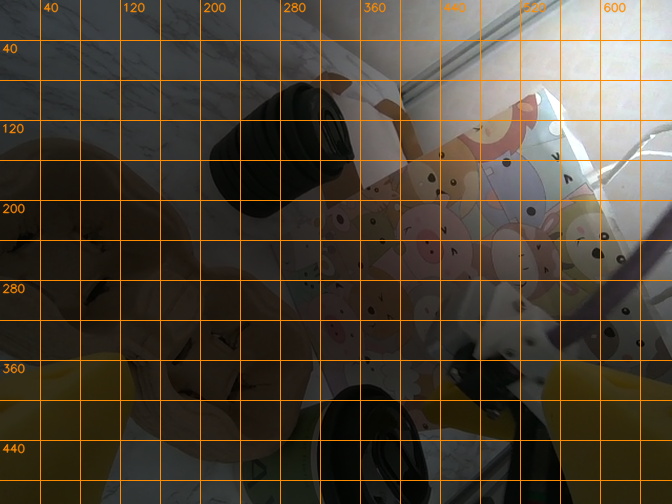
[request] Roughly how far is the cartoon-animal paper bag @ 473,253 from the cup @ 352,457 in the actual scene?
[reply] 159 mm
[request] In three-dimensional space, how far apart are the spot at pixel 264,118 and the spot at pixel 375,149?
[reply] 268 mm
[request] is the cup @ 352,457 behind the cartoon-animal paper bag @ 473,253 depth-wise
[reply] no
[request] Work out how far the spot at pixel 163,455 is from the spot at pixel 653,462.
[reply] 280 mm
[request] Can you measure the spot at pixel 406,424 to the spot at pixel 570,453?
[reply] 198 mm
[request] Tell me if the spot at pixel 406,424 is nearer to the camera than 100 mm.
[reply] no
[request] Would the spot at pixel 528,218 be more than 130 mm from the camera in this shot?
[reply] yes
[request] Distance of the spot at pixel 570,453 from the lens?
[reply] 85 mm
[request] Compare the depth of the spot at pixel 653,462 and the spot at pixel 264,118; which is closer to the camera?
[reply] the spot at pixel 653,462
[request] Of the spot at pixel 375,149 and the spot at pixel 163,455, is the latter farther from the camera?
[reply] no
